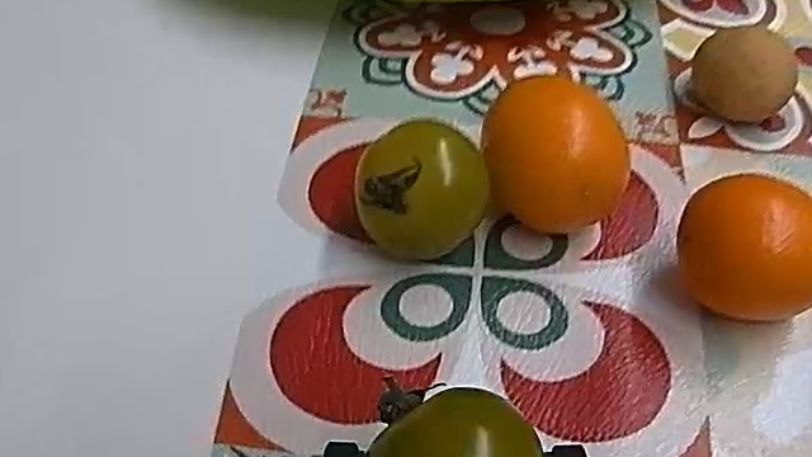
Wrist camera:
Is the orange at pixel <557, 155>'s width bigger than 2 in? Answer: No.
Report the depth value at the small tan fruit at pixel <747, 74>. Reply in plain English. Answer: Depth: 7.3 in.
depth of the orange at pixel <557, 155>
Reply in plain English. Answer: It's roughly 6.3 in from the lens.
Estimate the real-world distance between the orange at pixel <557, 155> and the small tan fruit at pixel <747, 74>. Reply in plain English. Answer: Roughly 2.6 in in a straight line.
